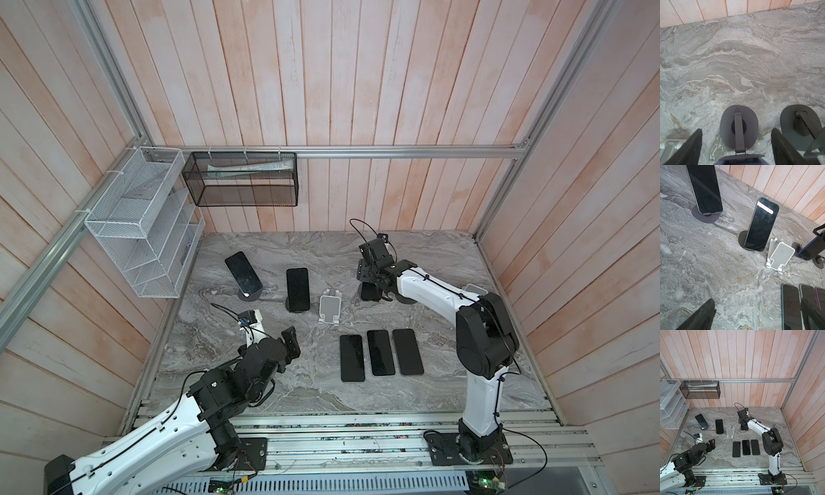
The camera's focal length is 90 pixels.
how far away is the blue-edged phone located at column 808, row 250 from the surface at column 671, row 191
53.9 centimetres or so.
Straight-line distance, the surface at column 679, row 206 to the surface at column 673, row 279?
Somewhere around 21.8 centimetres.
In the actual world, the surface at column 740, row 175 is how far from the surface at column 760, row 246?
approx 42.1 centimetres
